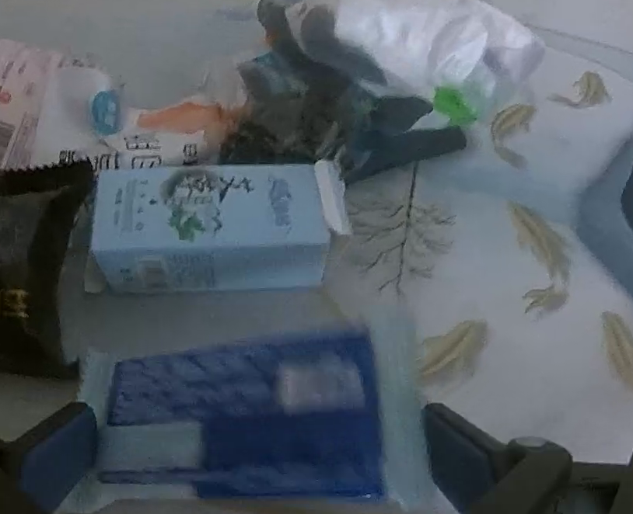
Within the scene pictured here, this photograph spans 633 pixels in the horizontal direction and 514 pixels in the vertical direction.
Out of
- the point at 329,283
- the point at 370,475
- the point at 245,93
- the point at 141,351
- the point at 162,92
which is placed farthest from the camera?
the point at 162,92

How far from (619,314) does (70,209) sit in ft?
0.638

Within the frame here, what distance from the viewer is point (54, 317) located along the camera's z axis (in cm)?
15.8

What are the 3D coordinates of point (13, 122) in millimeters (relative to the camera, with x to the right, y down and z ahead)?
(-110, -51, 188)

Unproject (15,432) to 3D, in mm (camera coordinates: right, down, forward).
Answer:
(-91, 53, 154)

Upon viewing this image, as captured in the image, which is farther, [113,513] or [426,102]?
[426,102]

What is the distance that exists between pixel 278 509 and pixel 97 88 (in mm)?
162

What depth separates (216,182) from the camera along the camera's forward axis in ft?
0.571

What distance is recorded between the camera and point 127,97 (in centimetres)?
25.5

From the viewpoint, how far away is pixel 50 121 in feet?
0.638

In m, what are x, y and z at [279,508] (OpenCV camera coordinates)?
(-0.009, 0.069, 0.147)

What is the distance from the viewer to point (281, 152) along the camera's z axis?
19.4 centimetres

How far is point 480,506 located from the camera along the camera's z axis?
0.241ft

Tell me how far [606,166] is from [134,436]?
231 millimetres

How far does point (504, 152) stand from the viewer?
0.244m

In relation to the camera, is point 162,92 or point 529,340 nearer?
point 529,340

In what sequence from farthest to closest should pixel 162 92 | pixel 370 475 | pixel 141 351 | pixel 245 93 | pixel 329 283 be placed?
pixel 162 92 → pixel 245 93 → pixel 329 283 → pixel 141 351 → pixel 370 475

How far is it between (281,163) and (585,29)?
0.264 meters

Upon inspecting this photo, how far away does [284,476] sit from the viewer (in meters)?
0.120

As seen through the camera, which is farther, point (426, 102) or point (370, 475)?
point (426, 102)

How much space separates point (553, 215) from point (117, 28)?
248 mm

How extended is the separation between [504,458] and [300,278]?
0.102 m

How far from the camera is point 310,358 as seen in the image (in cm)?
13.3
